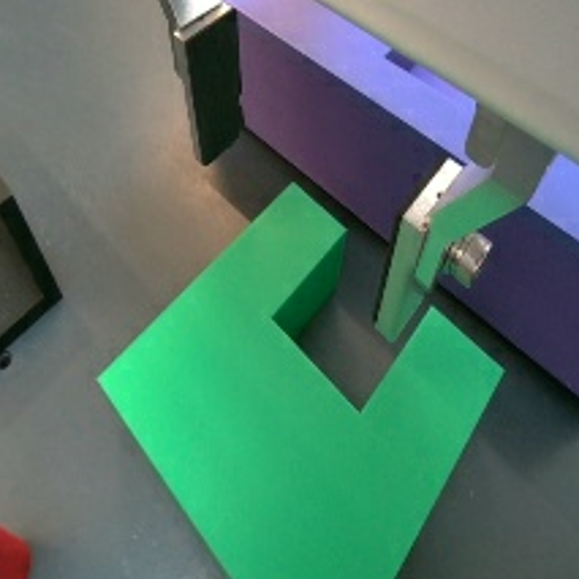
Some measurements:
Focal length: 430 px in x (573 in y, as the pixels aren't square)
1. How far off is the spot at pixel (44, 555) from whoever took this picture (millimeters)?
141
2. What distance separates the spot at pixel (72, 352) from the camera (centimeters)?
17.7
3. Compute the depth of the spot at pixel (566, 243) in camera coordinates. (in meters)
0.147
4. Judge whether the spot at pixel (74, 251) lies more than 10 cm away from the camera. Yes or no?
Yes.
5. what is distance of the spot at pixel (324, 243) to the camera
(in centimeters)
17.1
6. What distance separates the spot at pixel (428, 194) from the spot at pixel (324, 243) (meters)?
0.065
